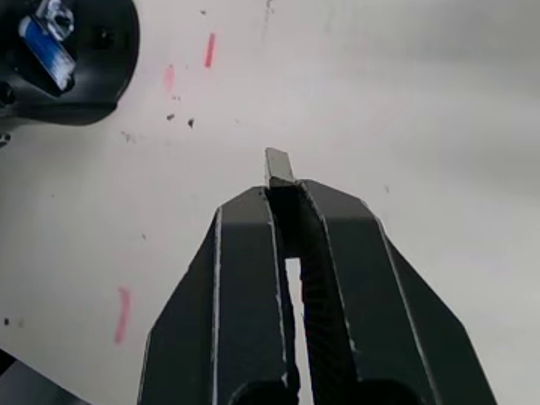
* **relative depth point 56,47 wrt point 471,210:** 6cm
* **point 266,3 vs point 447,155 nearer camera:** point 447,155
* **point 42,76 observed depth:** 21cm
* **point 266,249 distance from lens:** 7cm
